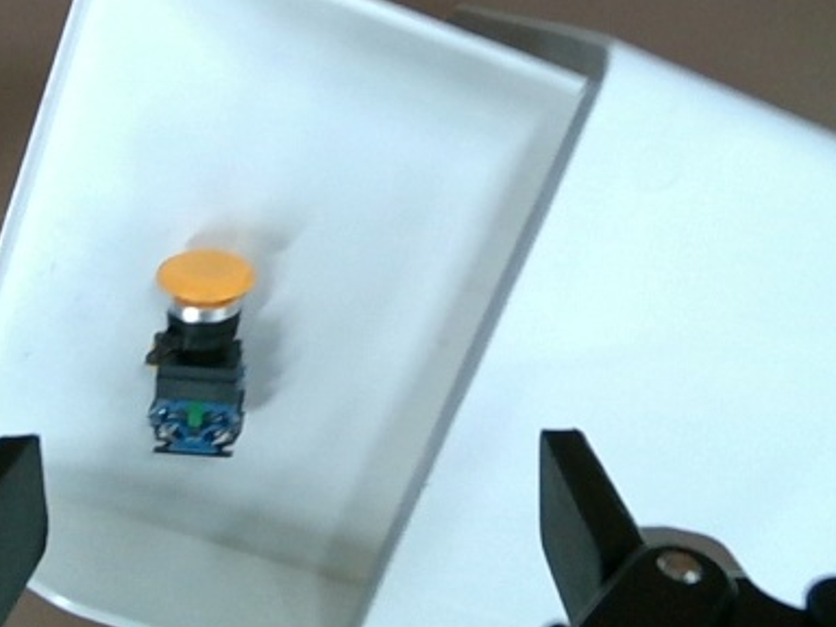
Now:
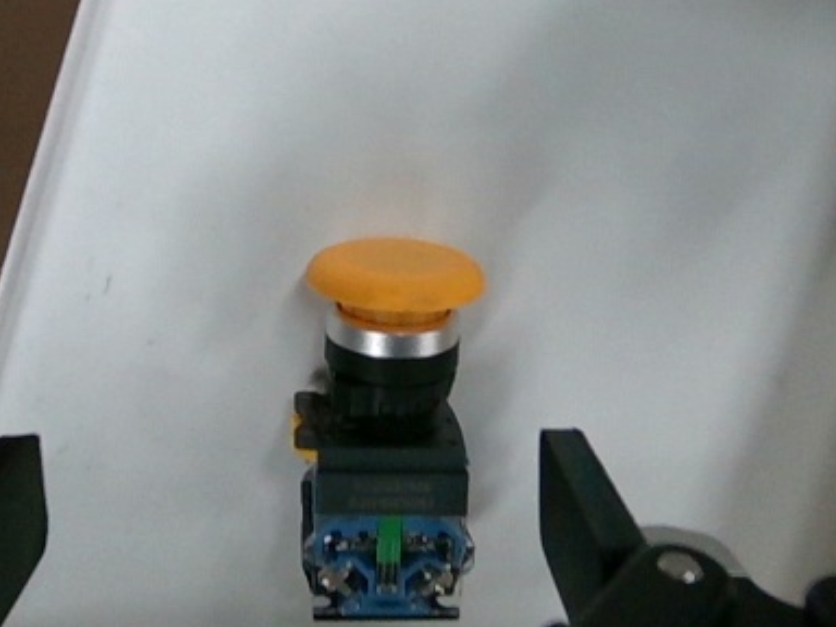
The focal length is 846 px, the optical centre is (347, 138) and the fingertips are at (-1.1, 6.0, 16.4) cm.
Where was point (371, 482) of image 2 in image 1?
[184, 384]
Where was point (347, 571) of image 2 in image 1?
[173, 428]
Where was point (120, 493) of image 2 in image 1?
[57, 380]
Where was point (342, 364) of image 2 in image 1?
[172, 322]
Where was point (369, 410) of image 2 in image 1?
[182, 348]
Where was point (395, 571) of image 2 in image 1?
[198, 430]
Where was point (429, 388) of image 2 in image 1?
[219, 337]
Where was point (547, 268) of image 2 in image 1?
[305, 273]
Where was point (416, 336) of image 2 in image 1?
[212, 310]
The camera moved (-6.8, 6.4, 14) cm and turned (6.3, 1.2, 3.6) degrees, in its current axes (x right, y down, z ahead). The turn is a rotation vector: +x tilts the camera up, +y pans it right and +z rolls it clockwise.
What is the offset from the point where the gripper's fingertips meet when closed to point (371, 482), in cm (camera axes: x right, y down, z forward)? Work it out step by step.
Same point in image 1: (184, 384)
Lens distortion: small
Without the rotation = (184, 384) rotated by (-6.3, -1.2, -3.6) degrees = (178, 501)
Disparity in x = 178 − 371 = -193 px
Pixels from centre = 178 − 347 = -169 px
Depth = (focal length × move right − pixels from centre × move ahead) ÷ disparity = (846 × (-6.8) − (-169) × 14) ÷ (-193) = (-5752.8 − (-2366)) ÷ (-193) = -3386.8 ÷ (-193) = 17.5 cm
Right of the camera = (x − centre x) × depth ÷ focal length = (371 − 347) × 17.5 ÷ 846 = 0.5 cm
Down from the camera = (y − centre y) × depth ÷ focal length = (482 − 138) × 17.5 ÷ 846 = 7.1 cm
Offset = (right, down, depth) − fingertips = (0.5, 7.1, 17.5) − (-1.1, 6.0, 16.4) = (1.6, 1.1, 1.1) cm
If I closed now, would that point be between the fingertips? maybe
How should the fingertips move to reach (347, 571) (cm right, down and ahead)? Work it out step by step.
Same point in image 1: (173, 428)
Lens distortion: small
Without the rotation = (173, 428) rotated by (-6.3, -1.2, -3.6) degrees = (168, 550)
Disparity in x = 168 − 347 = -179 px
Pixels from centre = 168 − 347 = -179 px
Depth = (focal length × move right − pixels from centre × move ahead) ÷ disparity = (846 × (-6.8) − (-179) × 14) ÷ (-179) = (-5752.8 − (-2506)) ÷ (-179) = -3246.8 ÷ (-179) = 18.1 cm
Right of the camera = (x − centre x) × depth ÷ focal length = (347 − 347) × 18.1 ÷ 846 = 0.0 cm
Down from the camera = (y − centre y) × depth ÷ focal length = (571 − 138) × 18.1 ÷ 846 = 9.3 cm
Offset = (right, down, depth) − fingertips = (0.0, 9.3, 18.1) − (-1.1, 6.0, 16.4) = (1.1, 3.3, 1.7) cm
If I closed now, would that point be between the fingertips? no
